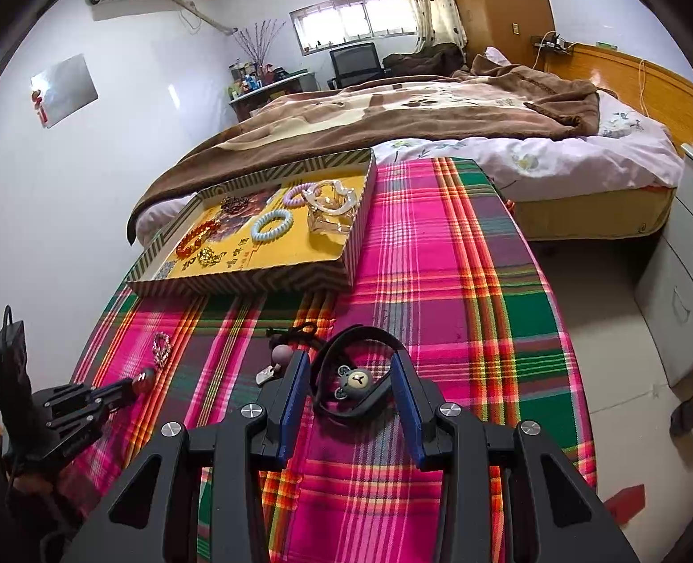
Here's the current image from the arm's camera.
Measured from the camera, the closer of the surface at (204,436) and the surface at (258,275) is the surface at (204,436).
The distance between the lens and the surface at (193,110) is 1.583 m.
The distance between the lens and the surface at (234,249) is 0.305 m.
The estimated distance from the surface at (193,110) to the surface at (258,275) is 2.213 m.
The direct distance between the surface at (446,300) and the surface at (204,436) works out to 0.171 m.
